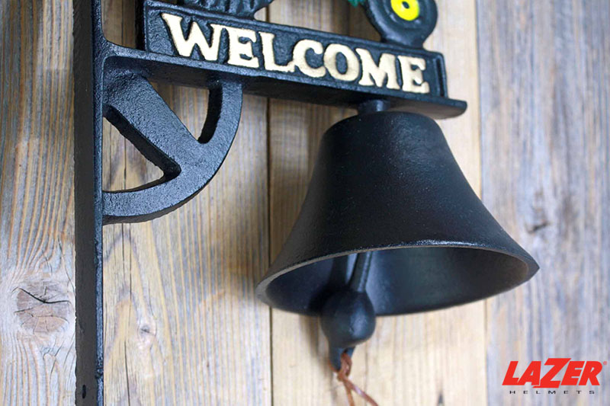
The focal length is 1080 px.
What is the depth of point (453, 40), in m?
0.518
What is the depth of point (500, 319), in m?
0.518
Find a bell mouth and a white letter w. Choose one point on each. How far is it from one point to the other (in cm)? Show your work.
Bell mouth: pixel (400, 278), depth ≈ 47.0 cm
White letter w: pixel (193, 37), depth ≈ 41.3 cm
Offset across the image ≈ 12.7 cm
Depth offset = 47.0 − 41.3 = 5.7 cm
Distance = √(offset across the image² + depth offset²) = √(12.7² + 5.7²) = 13.9 cm
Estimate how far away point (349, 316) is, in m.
0.441
